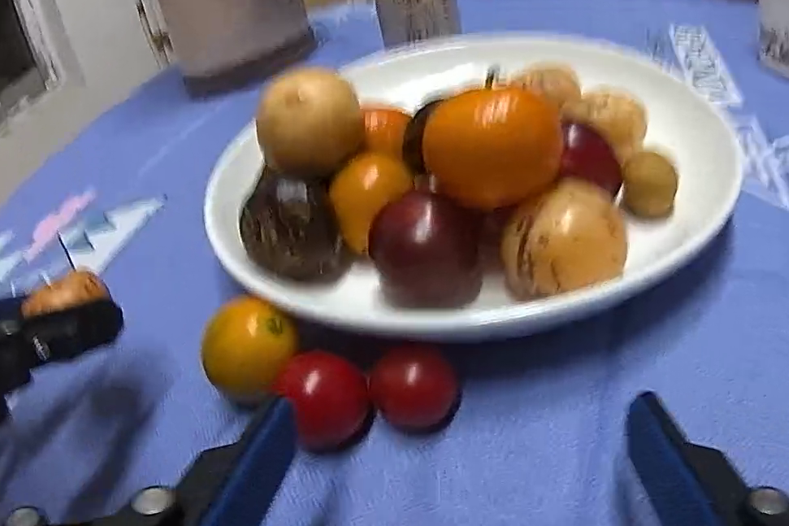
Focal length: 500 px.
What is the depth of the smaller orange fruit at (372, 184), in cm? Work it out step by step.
True size ≈ 3.6 cm
Opposite edges: (340, 229), (392, 156)
Apparent size = √((392 - 340)² + (229 - 156)²) = 90 px
Depth = focal length · true size / apparent size = 500 · 3.6 / 90 = 20.0 cm
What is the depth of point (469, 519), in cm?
13.1
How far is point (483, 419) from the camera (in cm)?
15.5
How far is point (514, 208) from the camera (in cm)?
16.3
